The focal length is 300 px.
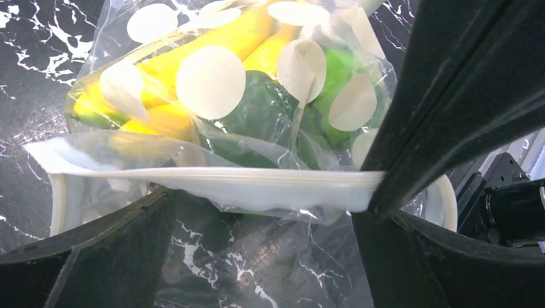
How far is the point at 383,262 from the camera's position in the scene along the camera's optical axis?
11.0 cm

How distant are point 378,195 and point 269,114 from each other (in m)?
0.055

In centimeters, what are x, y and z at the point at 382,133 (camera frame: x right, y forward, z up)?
(3.0, 8.3, 0.6)

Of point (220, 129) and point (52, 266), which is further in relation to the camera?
point (220, 129)

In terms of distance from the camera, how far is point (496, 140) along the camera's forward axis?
3.38 inches

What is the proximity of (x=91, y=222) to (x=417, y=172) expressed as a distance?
0.335ft

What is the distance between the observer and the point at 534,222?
294 mm

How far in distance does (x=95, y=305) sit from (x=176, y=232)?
0.125 meters

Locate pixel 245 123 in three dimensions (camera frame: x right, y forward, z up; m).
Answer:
(-0.011, 0.120, 0.012)

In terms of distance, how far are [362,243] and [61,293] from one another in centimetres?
11.2

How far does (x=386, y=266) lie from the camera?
106mm

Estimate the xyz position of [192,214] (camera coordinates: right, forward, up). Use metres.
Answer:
(-0.057, 0.211, -0.043)

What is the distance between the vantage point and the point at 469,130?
6.8 cm

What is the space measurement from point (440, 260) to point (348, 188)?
29mm

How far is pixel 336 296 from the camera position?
0.235 m

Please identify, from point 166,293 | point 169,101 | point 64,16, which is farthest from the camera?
point 64,16

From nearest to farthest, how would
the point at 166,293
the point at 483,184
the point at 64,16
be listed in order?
the point at 166,293
the point at 64,16
the point at 483,184

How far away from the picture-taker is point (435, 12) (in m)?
0.064

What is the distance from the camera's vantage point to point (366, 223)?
0.129 metres

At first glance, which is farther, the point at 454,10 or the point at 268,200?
the point at 268,200

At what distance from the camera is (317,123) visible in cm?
13.3

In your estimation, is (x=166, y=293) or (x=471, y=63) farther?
(x=166, y=293)

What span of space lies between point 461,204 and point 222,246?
0.281m
